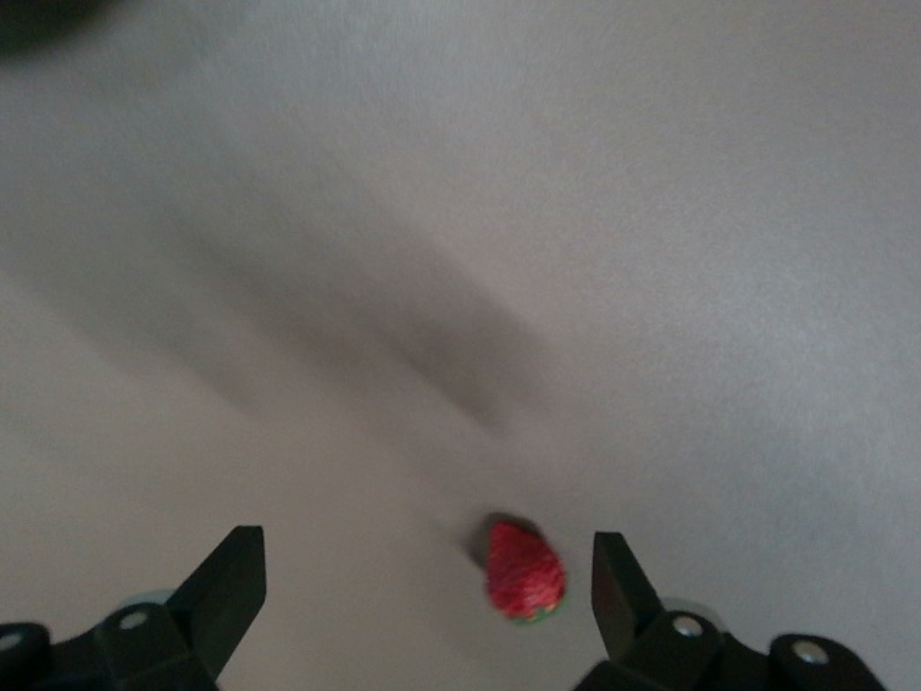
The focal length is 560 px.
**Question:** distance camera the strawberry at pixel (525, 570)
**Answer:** 20.8 cm

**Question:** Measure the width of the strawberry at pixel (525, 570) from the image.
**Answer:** 3.1 cm

